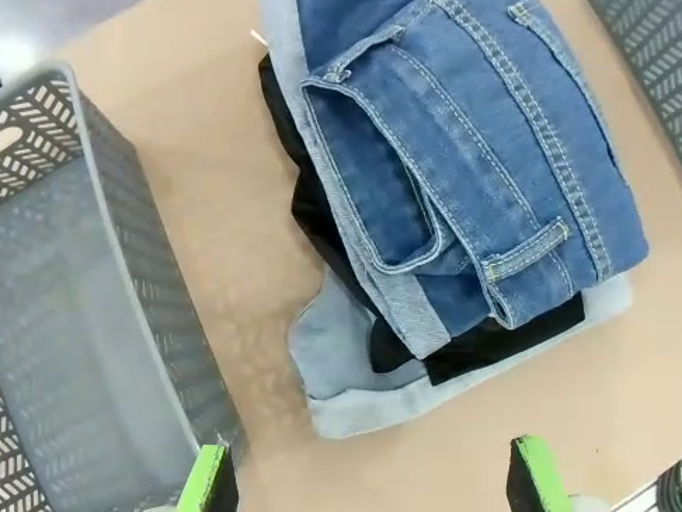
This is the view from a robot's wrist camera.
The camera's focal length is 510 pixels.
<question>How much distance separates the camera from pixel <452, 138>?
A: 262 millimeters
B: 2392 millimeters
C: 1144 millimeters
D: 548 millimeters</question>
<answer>A</answer>
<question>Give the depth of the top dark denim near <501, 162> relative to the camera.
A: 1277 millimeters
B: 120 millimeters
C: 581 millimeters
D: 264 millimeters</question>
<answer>D</answer>
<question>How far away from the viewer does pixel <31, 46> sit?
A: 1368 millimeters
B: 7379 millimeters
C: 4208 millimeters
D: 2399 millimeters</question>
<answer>A</answer>
